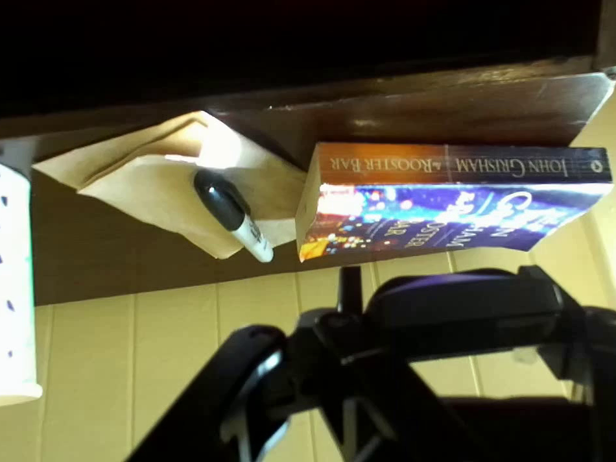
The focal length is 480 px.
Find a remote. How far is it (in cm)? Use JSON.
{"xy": [471, 313], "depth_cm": 13.0}
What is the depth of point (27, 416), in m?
0.446
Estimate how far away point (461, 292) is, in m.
0.136
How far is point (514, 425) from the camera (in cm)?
9.0
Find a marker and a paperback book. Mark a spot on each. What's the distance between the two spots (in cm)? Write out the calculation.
Marker: pixel (234, 212), depth ≈ 28.9 cm
Paperback book: pixel (458, 216), depth ≈ 31.1 cm
Offset in the image plane ≈ 14.1 cm
Depth offset = 31.1 - 28.9 = 2.2 cm
Distance = sqrt(offset in the image plane^2 + depth offset^2) = sqrt(14.1^2 + 2.2^2) = 14.3 cm
